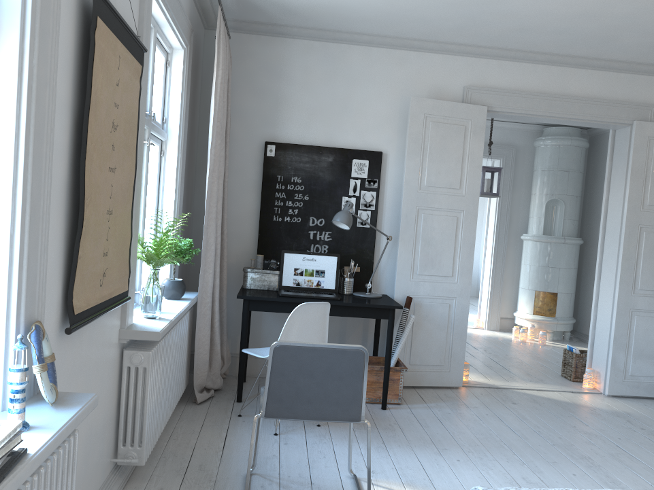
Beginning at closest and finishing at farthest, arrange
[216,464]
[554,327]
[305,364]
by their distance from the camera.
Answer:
[305,364] → [216,464] → [554,327]

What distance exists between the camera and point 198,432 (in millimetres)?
3582

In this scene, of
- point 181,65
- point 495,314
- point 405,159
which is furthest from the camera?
point 495,314

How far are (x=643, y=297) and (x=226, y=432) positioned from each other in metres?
3.68

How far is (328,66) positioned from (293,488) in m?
3.28

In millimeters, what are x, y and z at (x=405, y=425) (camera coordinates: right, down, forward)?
(526, 1202, 4002)

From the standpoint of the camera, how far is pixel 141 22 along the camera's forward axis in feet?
8.89

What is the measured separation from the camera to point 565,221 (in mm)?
7646

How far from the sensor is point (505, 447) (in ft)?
12.2

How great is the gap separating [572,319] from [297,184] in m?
4.71

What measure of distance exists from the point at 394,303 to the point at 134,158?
231 centimetres

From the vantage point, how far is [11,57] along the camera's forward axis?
1542mm

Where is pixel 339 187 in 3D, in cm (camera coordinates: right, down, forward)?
(10, -47, 488)

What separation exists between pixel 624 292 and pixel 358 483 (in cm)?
322

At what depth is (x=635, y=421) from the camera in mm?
4500

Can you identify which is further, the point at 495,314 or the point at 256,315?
the point at 495,314

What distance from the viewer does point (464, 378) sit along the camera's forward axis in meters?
5.18

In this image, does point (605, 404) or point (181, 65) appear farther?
point (605, 404)

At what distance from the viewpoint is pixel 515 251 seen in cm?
821

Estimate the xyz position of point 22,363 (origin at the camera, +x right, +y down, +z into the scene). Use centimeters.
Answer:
(-75, 29, 148)

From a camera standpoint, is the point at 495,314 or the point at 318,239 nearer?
the point at 318,239

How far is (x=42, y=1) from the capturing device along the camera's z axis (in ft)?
5.28

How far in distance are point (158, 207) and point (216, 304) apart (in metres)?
0.78
